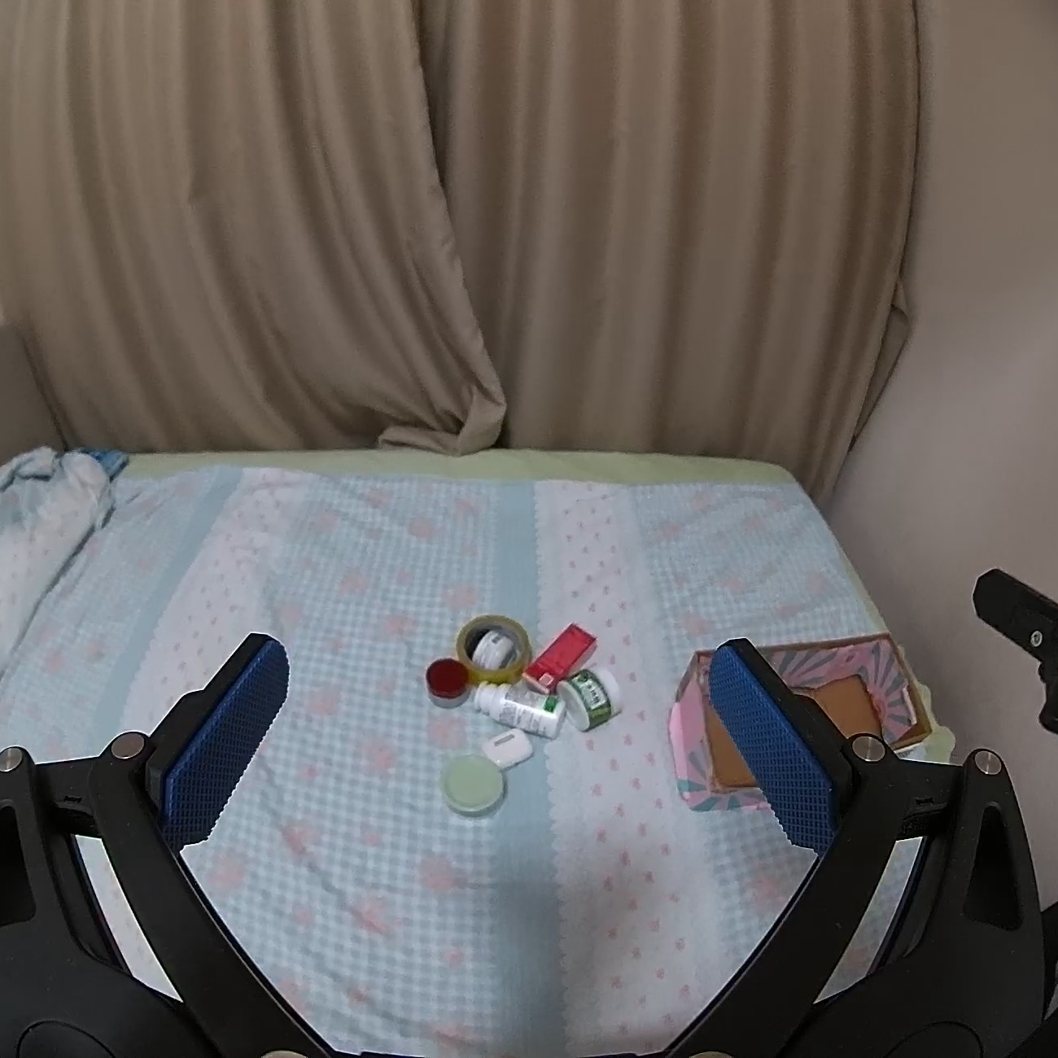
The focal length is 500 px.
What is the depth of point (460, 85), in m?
0.62
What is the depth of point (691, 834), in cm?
47.0
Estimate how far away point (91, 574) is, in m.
0.74
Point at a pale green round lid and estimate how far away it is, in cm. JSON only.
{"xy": [470, 780], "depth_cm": 52.4}
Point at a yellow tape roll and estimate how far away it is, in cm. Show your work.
Location: (489, 622)
Edge pixels: (456, 650), (531, 648)
Size in the image = sqrt((531 - 456)^2 + (650 - 648)^2) = 75 px
Actual size ≈ 10.0 cm
Distance from the camera = focal length * actual size / size in the image = 500 * 10.0 / 75 = 66.7 cm
